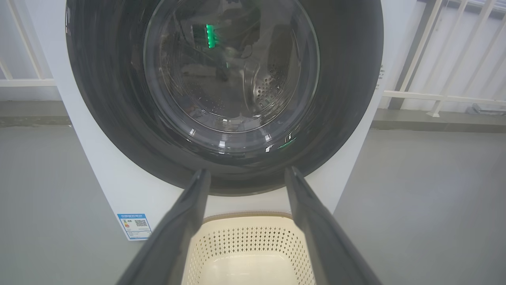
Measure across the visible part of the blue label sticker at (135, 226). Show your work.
Physical size ≈ 7.0 cm
Opposite edges: (123, 227), (149, 226)
Apparent size = √((149 - 123)² + (227 - 226)²) = 26 px
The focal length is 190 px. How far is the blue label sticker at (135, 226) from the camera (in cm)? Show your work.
Depth = focal length · physical size / apparent size = 190 · 7.0 / 26 = 51.2 cm
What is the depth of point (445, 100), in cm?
142.6
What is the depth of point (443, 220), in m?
0.70
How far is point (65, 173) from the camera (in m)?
0.75
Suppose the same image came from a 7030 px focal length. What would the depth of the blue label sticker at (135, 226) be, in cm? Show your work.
Depth = focal length · physical size / apparent size = 7030 · 7.0 / 26 = 1892.7 cm
